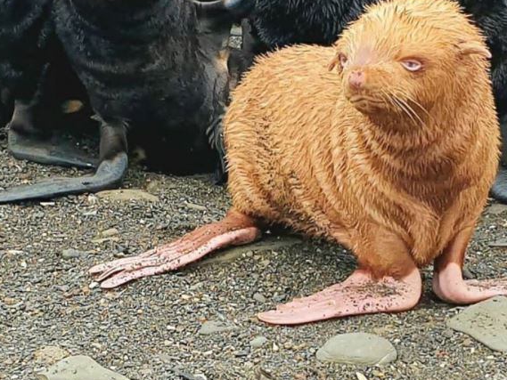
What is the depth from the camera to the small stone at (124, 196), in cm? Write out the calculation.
Edges: (97, 195), (156, 195)
True size across the view: about 23.7 cm
Size in pixels = 156 - 97 = 59 px
Focal length: about 1410 px
Depth = focal length * true size / size in pixels = 1410 * 23.7 / 59 = 566.4 cm
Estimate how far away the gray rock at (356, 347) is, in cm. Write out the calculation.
Edges: (316, 351), (396, 351)
True size across the view: about 22.9 cm
Size in pixels = 396 - 316 = 80 px
Depth = focal length * true size / size in pixels = 1410 * 22.9 / 80 = 403.6 cm
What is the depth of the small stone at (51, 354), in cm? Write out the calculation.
Edges: (34, 360), (68, 352)
True size across the view: about 9.9 cm
Size in pixels = sqrt((68 - 34)^2 + (360 - 352)^2) = 35 px
Depth = focal length * true size / size in pixels = 1410 * 9.9 / 35 = 398.8 cm
